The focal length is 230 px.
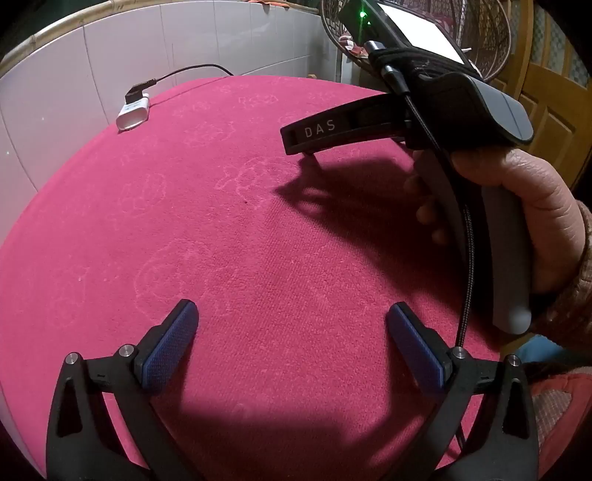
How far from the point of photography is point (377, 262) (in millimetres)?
133

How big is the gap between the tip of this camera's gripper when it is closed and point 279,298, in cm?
1.4

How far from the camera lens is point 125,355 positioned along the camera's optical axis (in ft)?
0.193

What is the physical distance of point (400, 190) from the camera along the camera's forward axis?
0.563ft

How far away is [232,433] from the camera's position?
77 mm

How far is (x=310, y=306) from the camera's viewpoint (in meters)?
0.117

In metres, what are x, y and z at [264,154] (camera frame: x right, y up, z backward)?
(-0.026, 0.080, -0.197)

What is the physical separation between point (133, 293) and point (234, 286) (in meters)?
0.069

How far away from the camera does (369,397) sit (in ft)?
0.289

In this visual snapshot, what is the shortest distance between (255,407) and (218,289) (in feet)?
0.218

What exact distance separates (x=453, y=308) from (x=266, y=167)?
0.580 ft

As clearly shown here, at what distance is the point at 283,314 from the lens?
0.376ft

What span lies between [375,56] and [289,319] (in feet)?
0.478

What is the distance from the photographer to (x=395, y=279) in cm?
12.6

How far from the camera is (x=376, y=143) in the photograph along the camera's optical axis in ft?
0.704

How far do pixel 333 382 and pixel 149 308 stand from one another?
0.359 ft

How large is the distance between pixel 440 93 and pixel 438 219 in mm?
82

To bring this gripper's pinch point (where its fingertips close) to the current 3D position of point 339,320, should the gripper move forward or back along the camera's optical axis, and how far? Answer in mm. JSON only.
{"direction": "back", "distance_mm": 18}

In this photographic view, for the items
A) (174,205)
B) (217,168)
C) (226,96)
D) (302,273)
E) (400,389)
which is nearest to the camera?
(400,389)

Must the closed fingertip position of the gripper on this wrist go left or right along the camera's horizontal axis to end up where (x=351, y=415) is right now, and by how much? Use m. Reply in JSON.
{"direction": "right", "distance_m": 0.028}

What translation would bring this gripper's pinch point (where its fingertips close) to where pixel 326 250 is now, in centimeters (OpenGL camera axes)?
(2.1, 3.0, -0.8)

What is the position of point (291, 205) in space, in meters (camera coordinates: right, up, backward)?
(-0.001, 0.026, -0.159)

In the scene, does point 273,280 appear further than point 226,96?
No

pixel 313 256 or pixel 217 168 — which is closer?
pixel 313 256

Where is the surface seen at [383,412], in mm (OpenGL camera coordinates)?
(44, -83, -83)

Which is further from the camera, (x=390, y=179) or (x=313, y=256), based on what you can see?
(x=390, y=179)

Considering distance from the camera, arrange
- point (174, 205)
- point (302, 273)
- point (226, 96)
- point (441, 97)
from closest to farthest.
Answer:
1. point (441, 97)
2. point (302, 273)
3. point (174, 205)
4. point (226, 96)
